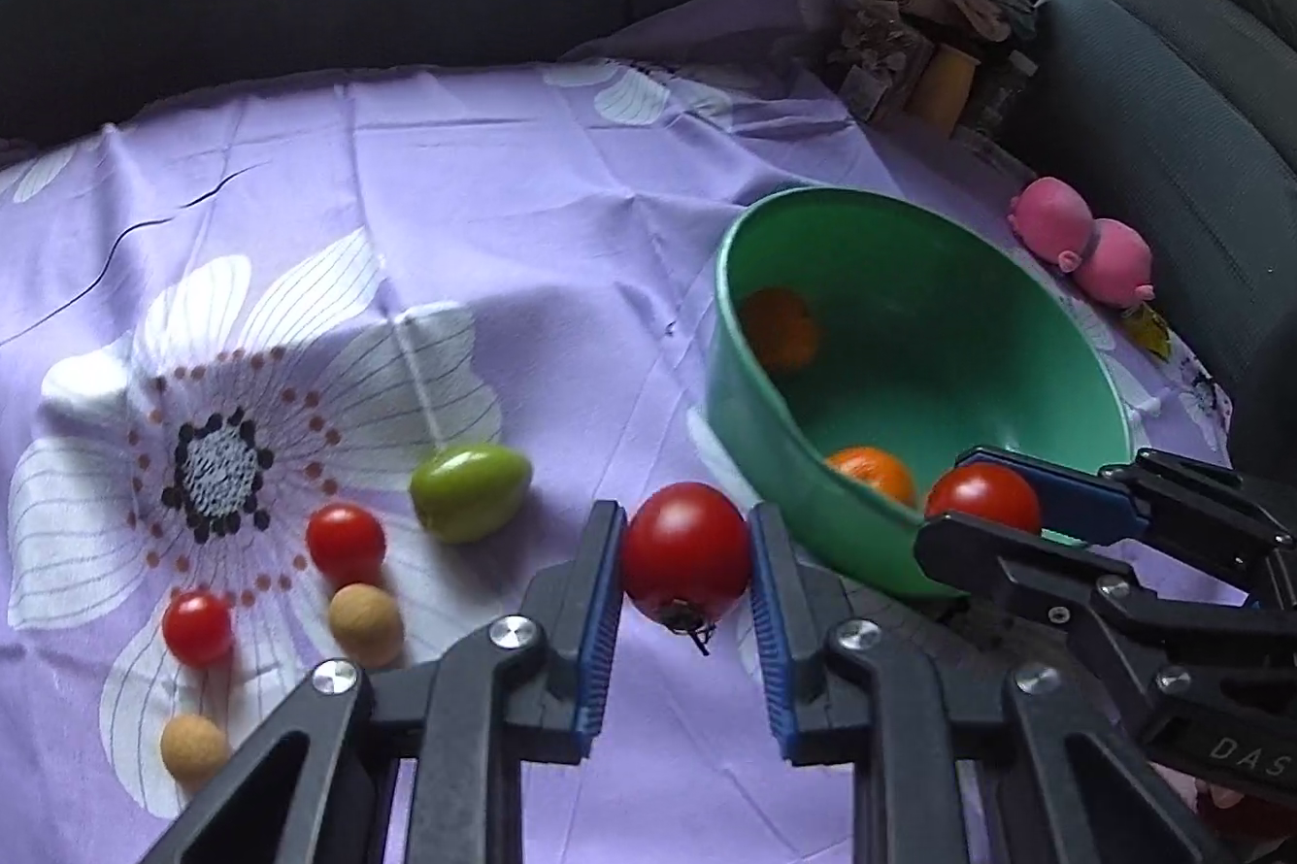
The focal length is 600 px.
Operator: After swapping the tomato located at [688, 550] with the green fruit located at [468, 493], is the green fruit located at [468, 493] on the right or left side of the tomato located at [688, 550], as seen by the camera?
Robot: Right
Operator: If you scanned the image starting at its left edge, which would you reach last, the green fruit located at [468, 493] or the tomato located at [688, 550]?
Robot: The tomato
